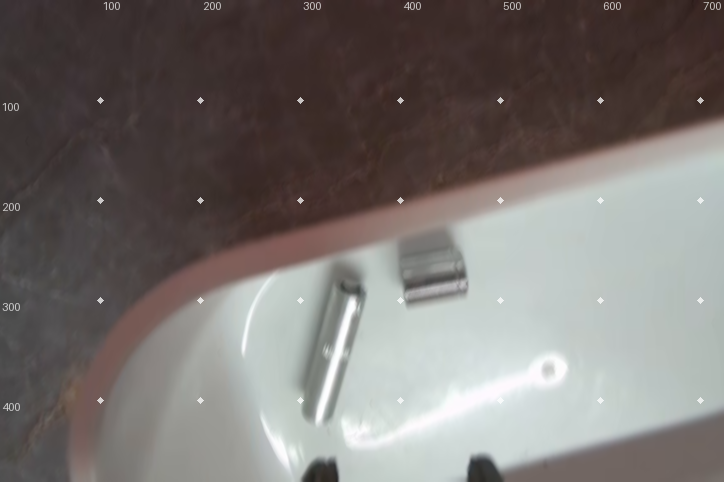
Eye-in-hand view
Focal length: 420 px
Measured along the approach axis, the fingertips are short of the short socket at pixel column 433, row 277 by 60 millimeters.
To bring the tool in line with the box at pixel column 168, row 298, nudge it left.
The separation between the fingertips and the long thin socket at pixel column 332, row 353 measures 57 millimeters.
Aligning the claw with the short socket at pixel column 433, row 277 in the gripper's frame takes 11 millimeters to the right and 13 millimeters up.
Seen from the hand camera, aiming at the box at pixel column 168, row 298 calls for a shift up.
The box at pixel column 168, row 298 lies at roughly 79 millimeters from the camera.
